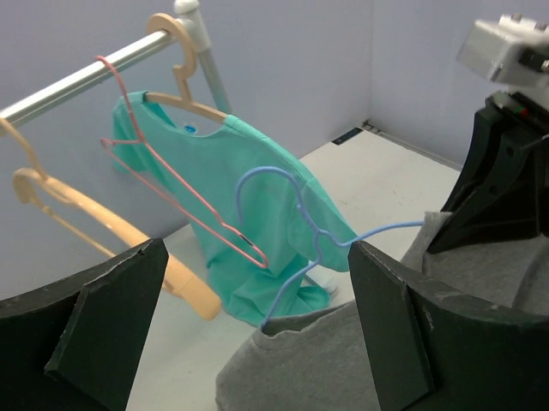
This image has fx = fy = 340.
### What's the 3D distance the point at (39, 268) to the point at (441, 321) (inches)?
Around 33.5 in.

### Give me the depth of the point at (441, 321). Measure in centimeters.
7.0 cm.

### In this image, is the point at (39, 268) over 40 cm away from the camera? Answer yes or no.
yes

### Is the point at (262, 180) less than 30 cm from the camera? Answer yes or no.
no

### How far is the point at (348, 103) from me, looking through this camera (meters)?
1.011 m, roughly.

